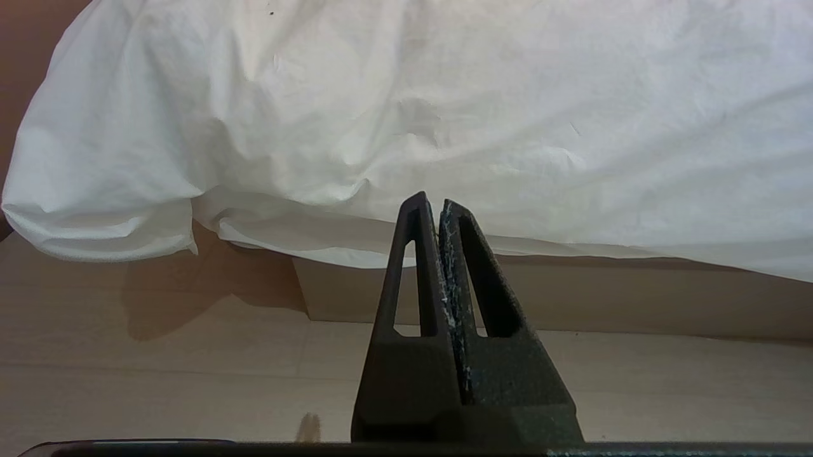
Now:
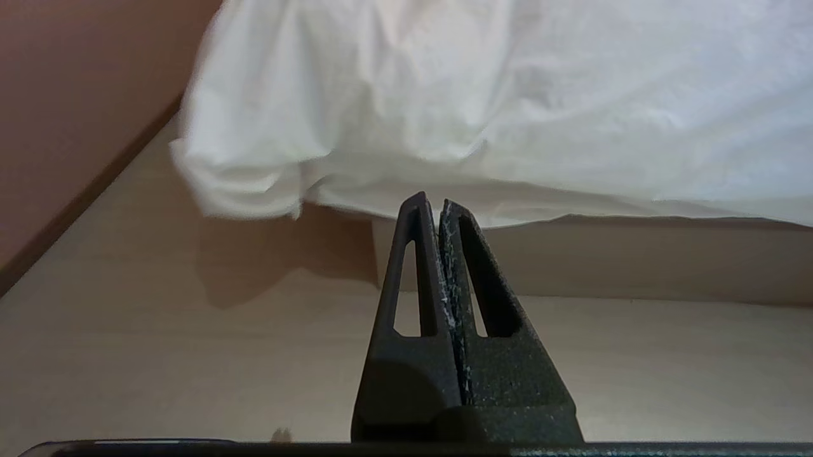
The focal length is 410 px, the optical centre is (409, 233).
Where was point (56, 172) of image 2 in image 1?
out of view
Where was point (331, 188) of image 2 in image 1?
[231, 223]
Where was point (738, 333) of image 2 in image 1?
[685, 369]
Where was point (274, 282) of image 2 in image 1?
[200, 310]
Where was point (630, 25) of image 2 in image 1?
[523, 53]
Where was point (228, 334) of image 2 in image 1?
[143, 369]
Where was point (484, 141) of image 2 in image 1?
[366, 181]
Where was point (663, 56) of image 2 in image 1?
[560, 89]
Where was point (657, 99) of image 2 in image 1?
[555, 137]
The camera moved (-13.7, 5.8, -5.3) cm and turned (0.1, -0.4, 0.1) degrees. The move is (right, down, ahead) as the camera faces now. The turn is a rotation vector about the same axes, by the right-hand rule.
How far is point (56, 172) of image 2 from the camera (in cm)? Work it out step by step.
In image 1: out of view, so can't triangulate
Depth ~ 105.1 cm
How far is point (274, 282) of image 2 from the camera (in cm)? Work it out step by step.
In image 1: (200, 310)
Lens distortion: small
Corrected for the turn = (200, 310) rotated by (-0.1, 0.4, -0.1) degrees = (204, 311)
Shift in x = 204 - 274 = -70 px
Pixels from centre = 204 - 409 = -205 px
Depth = (focal length * move right - pixels from centre * move ahead) / shift = (410 * (-13.7) - (-205) * (-5.3)) / (-70) = (-5617 - 1086.5) / (-70) = -6703.5 / (-70) = 95.8 cm
